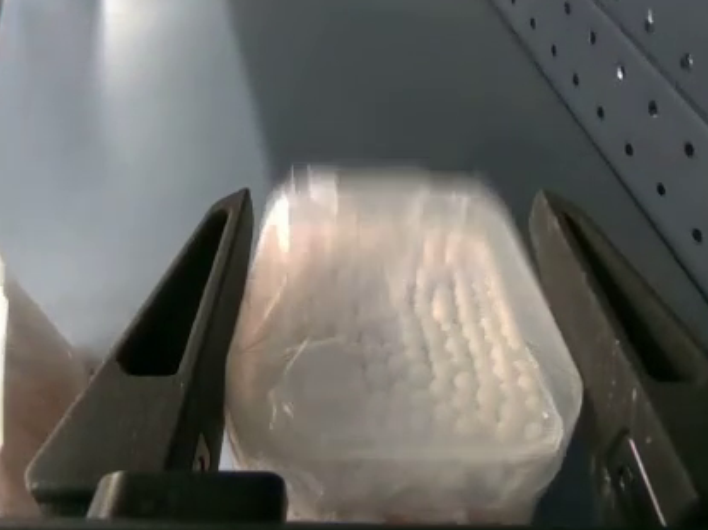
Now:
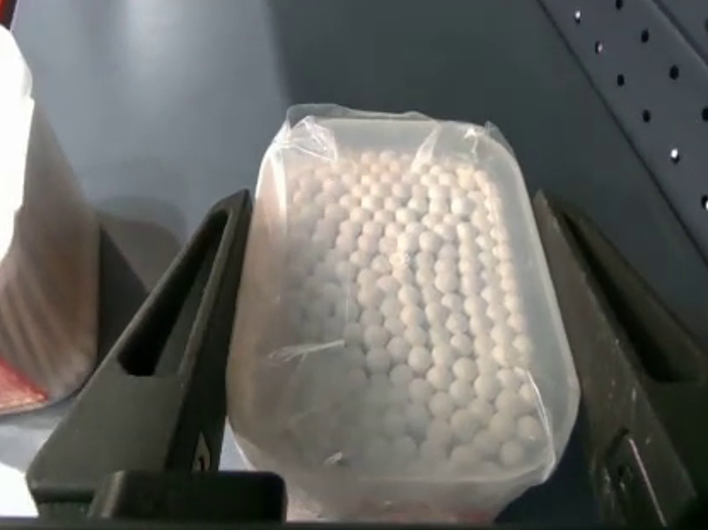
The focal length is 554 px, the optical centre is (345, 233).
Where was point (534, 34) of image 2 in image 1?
[508, 66]
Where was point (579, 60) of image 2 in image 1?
[555, 90]
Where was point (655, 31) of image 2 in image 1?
[630, 65]
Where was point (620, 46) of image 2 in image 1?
[595, 78]
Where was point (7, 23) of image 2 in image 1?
out of view
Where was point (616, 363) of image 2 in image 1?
on the gripper
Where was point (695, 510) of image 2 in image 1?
on the gripper
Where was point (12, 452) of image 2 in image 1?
out of view
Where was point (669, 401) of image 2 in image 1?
on the gripper
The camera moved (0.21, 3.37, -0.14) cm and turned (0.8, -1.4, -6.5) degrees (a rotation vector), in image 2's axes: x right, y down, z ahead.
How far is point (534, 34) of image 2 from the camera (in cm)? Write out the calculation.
In image 1: (508, 66)
Lens distortion: small
Corrected for the turn = (508, 66) rotated by (-0.8, 1.4, 6.5) degrees = (540, 93)
Parallax in y = 93 - 34 = 59 px
Pixels from centre = 93 - 233 = -140 px
Depth = (focal length × move down - pixels from centre × move ahead) / parallax = (554 × 3.37 - (-140) × (-0.14)) / 59 = (1866.98 - 19.6) / 59 = 1847.38 / 59 = 31.3 cm
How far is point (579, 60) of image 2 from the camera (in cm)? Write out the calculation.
In image 1: (555, 90)
Lens distortion: small
Corrected for the turn = (555, 90) rotated by (-0.8, 1.4, 6.5) degrees = (584, 122)
Parallax in y = 122 - 60 = 62 px
Pixels from centre = 122 - 233 = -111 px
Depth = (focal length × move down - pixels from centre × move ahead) / parallax = (554 × 3.37 - (-111) × (-0.14)) / 62 = (1866.98 - 15.54) / 62 = 1851.44 / 62 = 29.9 cm
